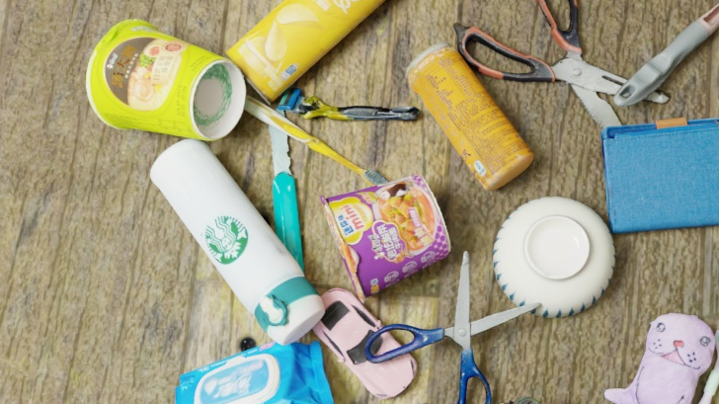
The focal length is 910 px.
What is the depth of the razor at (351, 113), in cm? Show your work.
Edge pixels: (280, 97), (415, 120)
True size parallel to the image plane: about 14.0 cm
Size in pixels = sqrt((415 - 280)^2 + (120 - 97)^2) = 137 px
Distance from the camera = focal length * true size / size in pixels = 910 * 14.0 / 137 = 93.0 cm
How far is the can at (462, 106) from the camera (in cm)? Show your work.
Edge pixels: (421, 52), (514, 178)
True size parallel to the image plane: about 15.3 cm
Size in pixels = sqrt((514 - 421)^2 + (178 - 52)^2) = 157 px
Distance from the camera = focal length * true size / size in pixels = 910 * 15.3 / 157 = 88.7 cm
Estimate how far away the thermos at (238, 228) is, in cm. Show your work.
Edge pixels: (169, 147), (305, 332)
True size parallel to the image plane: about 22.2 cm
Size in pixels = sqrt((305 - 169)^2 + (332 - 147)^2) = 230 px
Distance from the camera = focal length * true size / size in pixels = 910 * 22.2 / 230 = 87.8 cm
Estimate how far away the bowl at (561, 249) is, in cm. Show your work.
Edge pixels: (492, 257), (614, 257)
True size parallel to the image plane: about 11.5 cm
Size in pixels = 614 - 492 = 122 px
Distance from the camera = focal length * true size / size in pixels = 910 * 11.5 / 122 = 85.8 cm
